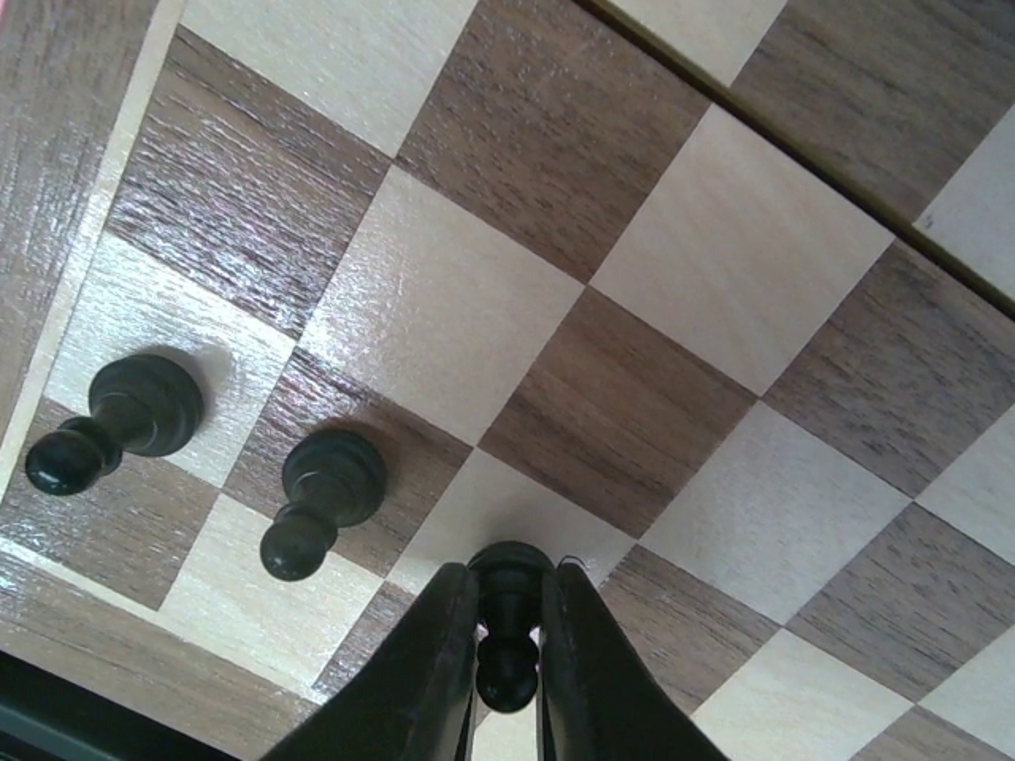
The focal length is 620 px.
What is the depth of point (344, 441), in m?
0.093
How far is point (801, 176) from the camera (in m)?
0.080
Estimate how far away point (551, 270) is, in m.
0.085
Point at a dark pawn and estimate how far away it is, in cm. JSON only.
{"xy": [509, 569], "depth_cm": 9.4}
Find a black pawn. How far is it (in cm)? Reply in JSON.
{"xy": [146, 405], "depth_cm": 8.7}
